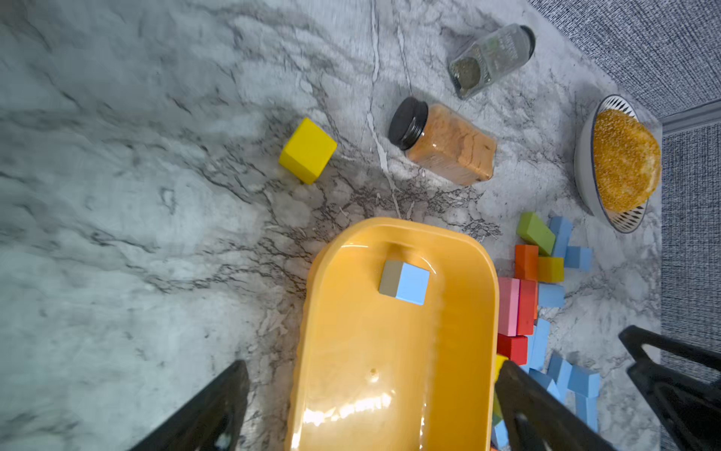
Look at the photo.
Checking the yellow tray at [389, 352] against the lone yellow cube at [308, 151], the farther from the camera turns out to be the yellow tray.
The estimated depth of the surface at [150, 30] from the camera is 16.4 cm.
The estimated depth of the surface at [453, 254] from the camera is 22.3 cm.
